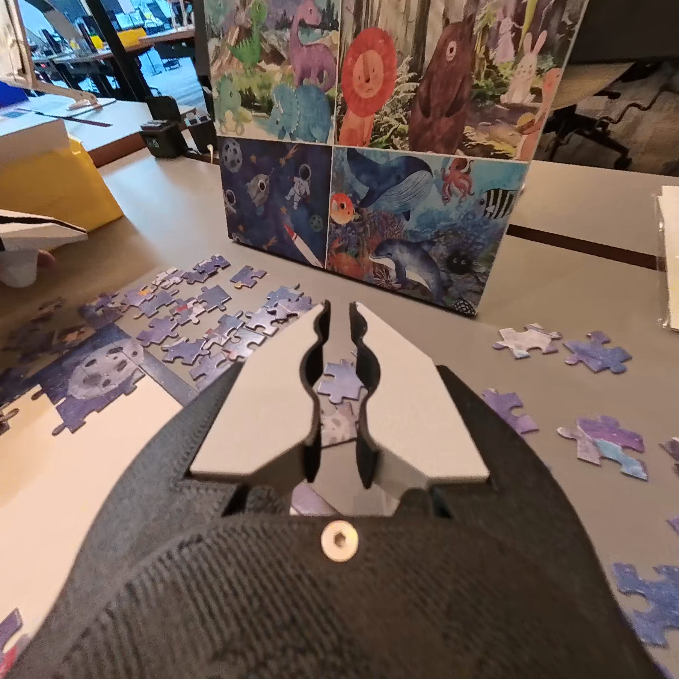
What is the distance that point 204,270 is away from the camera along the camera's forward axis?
0.343m

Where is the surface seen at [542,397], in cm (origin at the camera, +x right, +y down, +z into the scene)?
(13.3, 3.8, 19.9)

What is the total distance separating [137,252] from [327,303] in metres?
0.375

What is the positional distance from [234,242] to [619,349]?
0.389 metres

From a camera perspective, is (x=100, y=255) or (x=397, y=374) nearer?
(x=397, y=374)

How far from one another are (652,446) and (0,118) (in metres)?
1.916

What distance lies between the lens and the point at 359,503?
0.177 meters

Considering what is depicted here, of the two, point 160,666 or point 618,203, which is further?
point 618,203

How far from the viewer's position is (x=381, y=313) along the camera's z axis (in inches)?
10.48

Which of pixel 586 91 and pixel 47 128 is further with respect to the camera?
pixel 47 128

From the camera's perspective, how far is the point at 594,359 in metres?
0.209

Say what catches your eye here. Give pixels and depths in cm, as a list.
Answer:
- tall illustrated puzzle box (371,166): 24.1 cm

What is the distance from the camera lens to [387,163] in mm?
233

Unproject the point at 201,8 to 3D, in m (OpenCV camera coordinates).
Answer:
(-0.141, -0.336, 0.298)

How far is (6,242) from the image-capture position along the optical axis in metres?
0.256

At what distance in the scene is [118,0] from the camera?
4239mm

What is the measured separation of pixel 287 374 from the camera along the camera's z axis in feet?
0.296

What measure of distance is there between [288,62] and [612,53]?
0.223 metres
